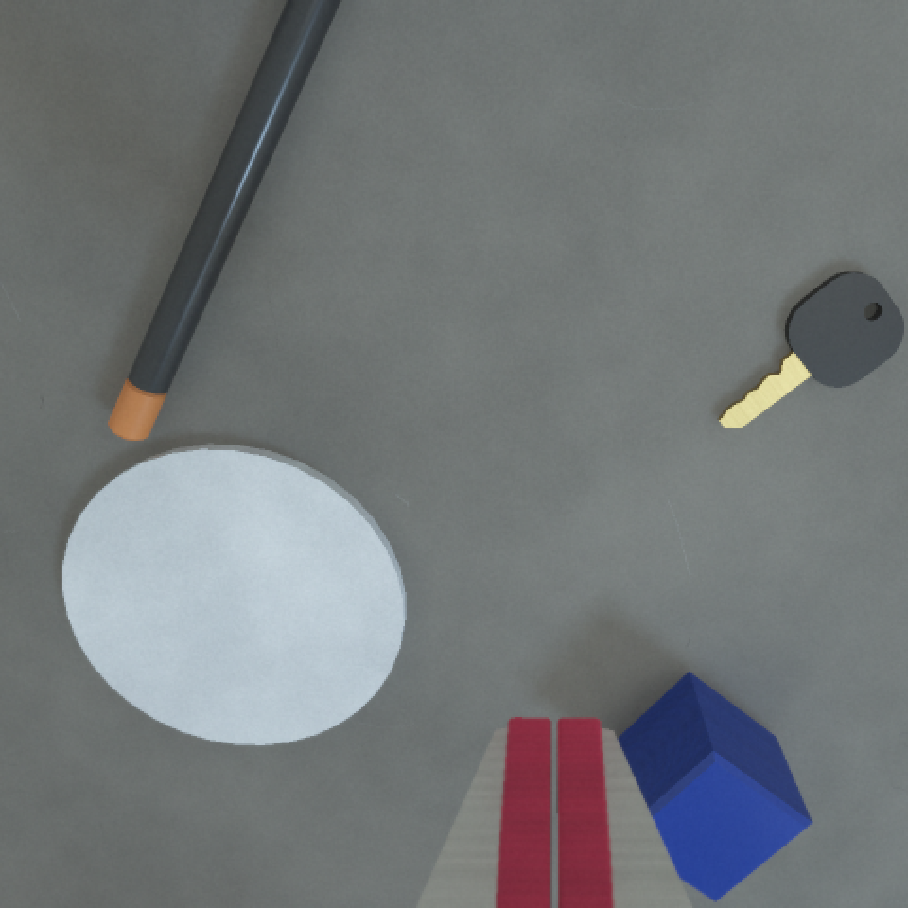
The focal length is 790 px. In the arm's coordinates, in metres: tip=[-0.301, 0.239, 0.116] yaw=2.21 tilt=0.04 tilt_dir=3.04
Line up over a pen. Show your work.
Pen: at (222, 210)
Going straight down, the gripper lands at: (545, 506)
Gap right in the picture ~ -0.066 m
Gap up in the picture ~ 0.072 m
Picture right, in the arm's axes = (cos(yaw), sin(yaw)) = (cos(2.21), sin(2.21)) = (-0.597, 0.803)
Picture up, in the arm's axes = (-sin(yaw), cos(yaw)) = (-0.803, -0.597)
Move = gap right * picture right + gap up * picture up = -0.066 * (-0.597, 0.803) + 0.072 * (-0.803, -0.597) = (-0.018, -0.096) m
Target = tip + move = (-0.301, 0.239) + (-0.018, -0.096) = (-0.319, 0.143) m
Length of the move = sqrt((-0.018)**2 + (-0.096)**2) = 0.098 m
Lined up before the move (within 0.02 m)? 0.098 >= 0.02, so no
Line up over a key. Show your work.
Key: at (827, 343)
Going straight down, the gripper lands at: (545, 506)
Gap right in the picture ~ 0.064 m
Gap up in the picture ~ 0.041 m
Picture right, in the arm's axes = (cos(yaw), sin(yaw)) = (cos(2.21), sin(2.21)) = (-0.597, 0.803)
Picture up, in the arm's axes = (-sin(yaw), cos(yaw)) = (-0.803, -0.597)
Move = gap right * picture right + gap up * picture up = 0.064 * (-0.597, 0.803) + 0.041 * (-0.803, -0.597) = (-0.071, 0.027) m
Target = tip + move = (-0.301, 0.239) + (-0.071, 0.027) = (-0.372, 0.266) m
Length of the move = sqrt((-0.071)**2 + 0.027**2) = 0.076 m
Lined up before the move (within 0.02 m)? 0.076 >= 0.02, so no
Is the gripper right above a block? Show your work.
Block: at (714, 785)
Going straight down, the gripper lands at: (545, 506)
Gap right in the picture ~ 0.038 m
Gap up in the picture ~ -0.056 m
Picture right, in the arm's axes = (cos(yaw), sin(yaw)) = (cos(2.21), sin(2.21)) = (-0.597, 0.803)
Picture up, in the arm's axes = (-sin(yaw), cos(yaw)) = (-0.803, -0.597)
Move = gap right * picture right + gap up * picture up = 0.038 * (-0.597, 0.803) + (-0.056) * (-0.803, -0.597) = (0.022, 0.064) m
Target = tip + move = (-0.301, 0.239) + (0.022, 0.064) = (-0.279, 0.303) m
Length of the move = sqrt(0.022**2 + 0.064**2) = 0.068 m
Lined up (within 0.02 m)? 0.068 >= 0.02, so no
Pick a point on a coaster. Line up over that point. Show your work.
Coaster: at (235, 594)
Going straight down, the gripper lands at: (545, 506)
Gap right in the picture ~ -0.078 m
Gap up in the picture ~ -0.022 m
Picture right, in the arm's axes = (cos(yaw), sin(yaw)) = (cos(2.21), sin(2.21)) = (-0.597, 0.803)
Picture up, in the arm's axes = (-sin(yaw), cos(yaw)) = (-0.803, -0.597)
Move = gap right * picture right + gap up * picture up = -0.078 * (-0.597, 0.803) + (-0.022) * (-0.803, -0.597) = (0.064, -0.050) m
Target = tip + move = (-0.301, 0.239) + (0.064, -0.050) = (-0.237, 0.189) m
Length of the move = sqrt(0.064**2 + (-0.050)**2) = 0.081 m
Lined up before the move (within 0.02 m)? 0.081 >= 0.02, so no
